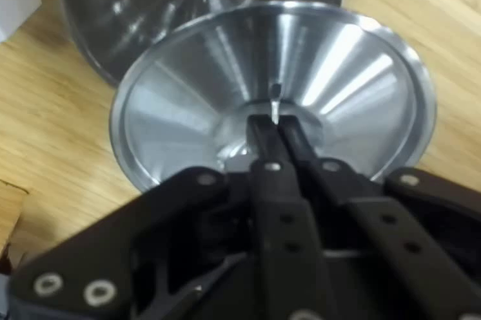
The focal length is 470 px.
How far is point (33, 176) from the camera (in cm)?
34.9
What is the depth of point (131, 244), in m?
0.10
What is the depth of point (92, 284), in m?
0.09
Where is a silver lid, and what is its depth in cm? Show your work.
Location: (180, 107)
Endpoints: (114, 101), (432, 85)
Span in the image = sqrt((432 - 114)^2 + (101 - 85)^2) = 318 px
True span: about 11.3 cm
Depth = focal length * true span / span in the image = 470 * 11.3 / 318 = 16.7 cm
